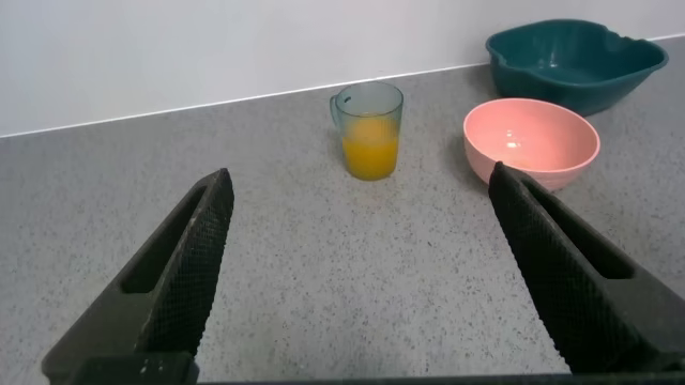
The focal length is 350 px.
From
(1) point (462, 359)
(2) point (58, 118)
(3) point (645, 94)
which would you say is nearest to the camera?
(1) point (462, 359)

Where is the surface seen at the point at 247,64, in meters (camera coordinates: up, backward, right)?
(0.232, -0.630, -0.161)

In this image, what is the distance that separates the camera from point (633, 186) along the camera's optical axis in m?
0.423

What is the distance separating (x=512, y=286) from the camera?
1.146 feet

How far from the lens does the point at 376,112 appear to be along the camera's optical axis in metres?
0.462

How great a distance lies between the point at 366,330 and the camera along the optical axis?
0.331m

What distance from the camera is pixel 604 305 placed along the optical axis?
7.4 centimetres

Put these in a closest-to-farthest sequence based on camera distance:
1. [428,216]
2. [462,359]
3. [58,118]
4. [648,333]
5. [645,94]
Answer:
[648,333], [462,359], [428,216], [645,94], [58,118]

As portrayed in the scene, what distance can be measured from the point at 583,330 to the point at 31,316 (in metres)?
0.504

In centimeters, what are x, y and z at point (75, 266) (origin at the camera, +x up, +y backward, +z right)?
(-9.3, -42.1, -32.0)

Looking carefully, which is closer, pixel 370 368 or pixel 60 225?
pixel 370 368

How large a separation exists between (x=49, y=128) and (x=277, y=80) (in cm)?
46.0

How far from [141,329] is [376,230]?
358 mm

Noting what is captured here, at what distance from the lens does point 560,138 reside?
435 mm

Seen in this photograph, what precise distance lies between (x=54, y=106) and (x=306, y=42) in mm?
492

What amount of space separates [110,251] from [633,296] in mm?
502

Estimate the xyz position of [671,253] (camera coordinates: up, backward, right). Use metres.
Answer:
(-0.065, -0.356, 0.349)

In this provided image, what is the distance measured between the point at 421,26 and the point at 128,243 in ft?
1.903

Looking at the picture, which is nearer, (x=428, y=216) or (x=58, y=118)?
(x=428, y=216)

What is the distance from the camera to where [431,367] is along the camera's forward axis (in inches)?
11.91

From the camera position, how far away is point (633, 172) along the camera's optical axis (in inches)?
17.27

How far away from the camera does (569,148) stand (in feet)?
1.377

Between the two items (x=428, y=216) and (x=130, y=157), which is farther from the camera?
(x=130, y=157)
